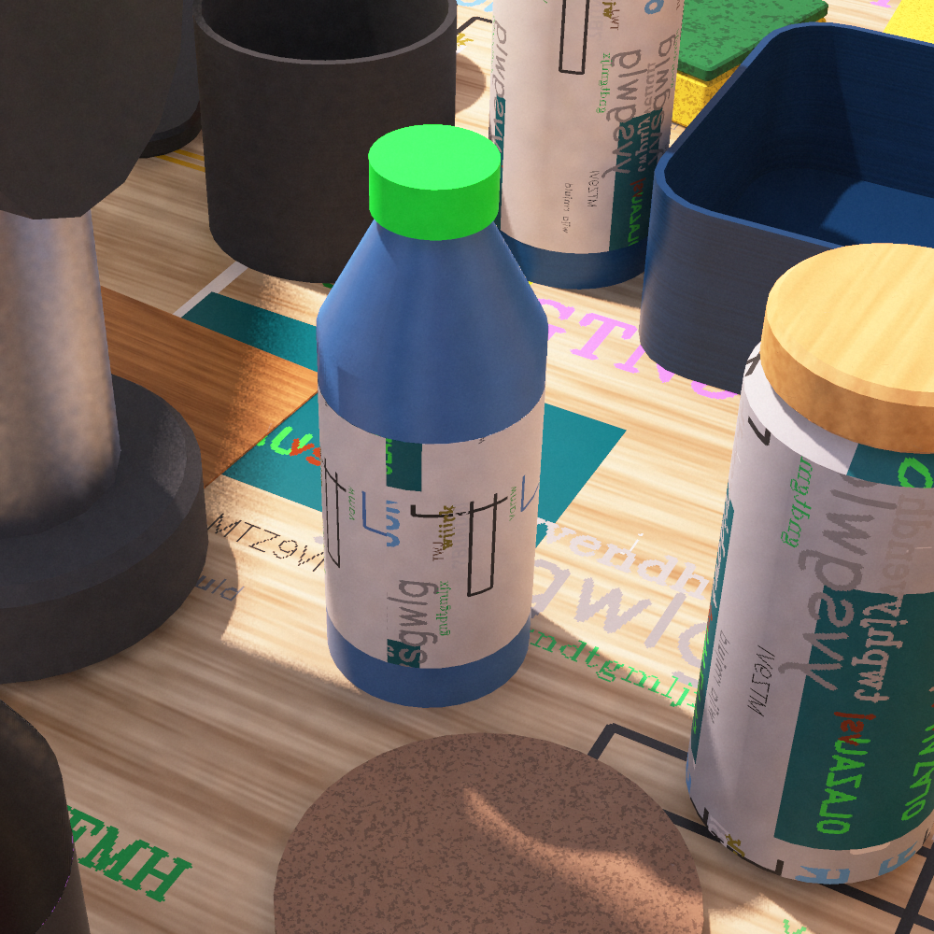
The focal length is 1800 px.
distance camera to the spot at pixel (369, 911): 425 mm
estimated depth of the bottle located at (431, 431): 423 mm
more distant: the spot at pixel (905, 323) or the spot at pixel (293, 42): the spot at pixel (293, 42)
